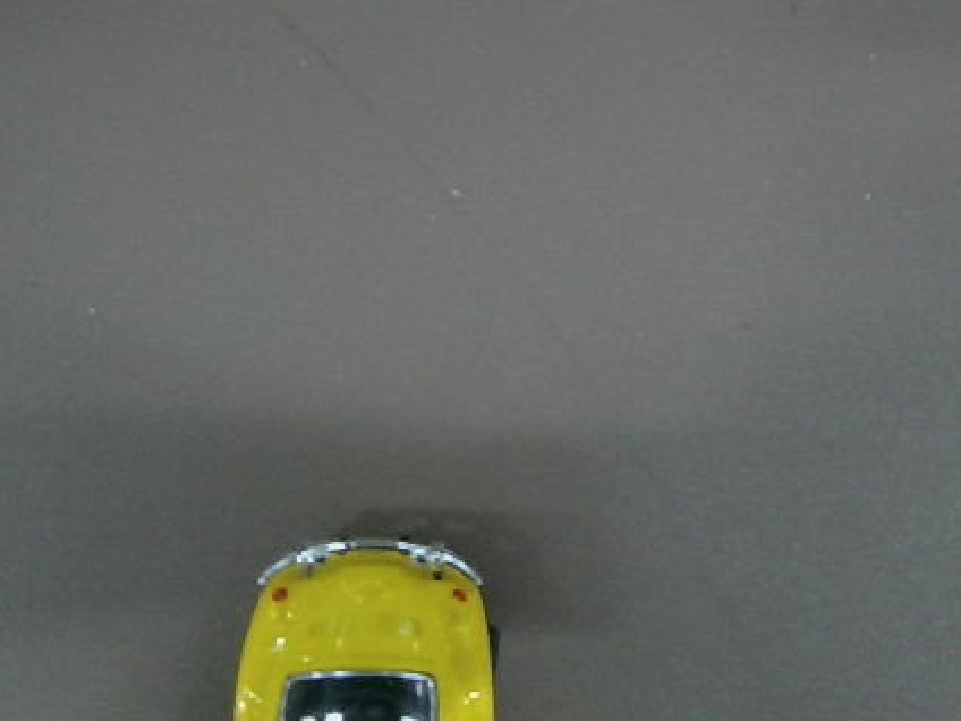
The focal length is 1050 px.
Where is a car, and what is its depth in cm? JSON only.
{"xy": [368, 656], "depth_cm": 18.3}
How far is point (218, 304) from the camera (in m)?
0.22
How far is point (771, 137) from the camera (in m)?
0.22
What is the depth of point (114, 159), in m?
0.22
